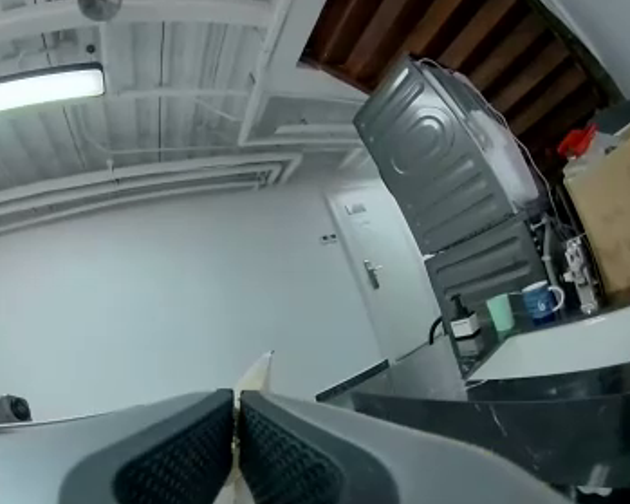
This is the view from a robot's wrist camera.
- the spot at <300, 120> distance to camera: 201.4 centimetres
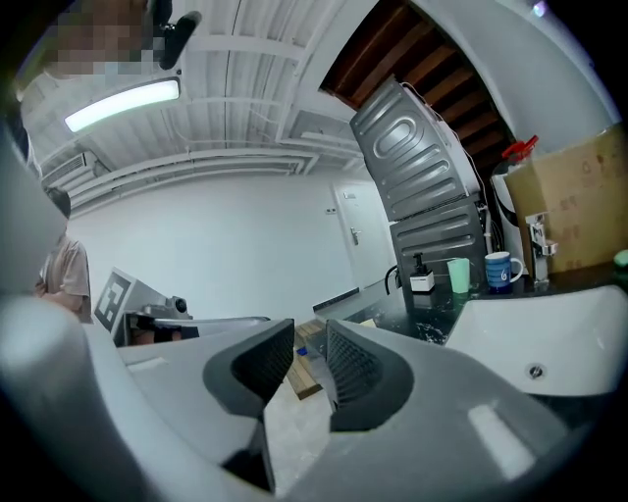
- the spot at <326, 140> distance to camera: 161.0 centimetres
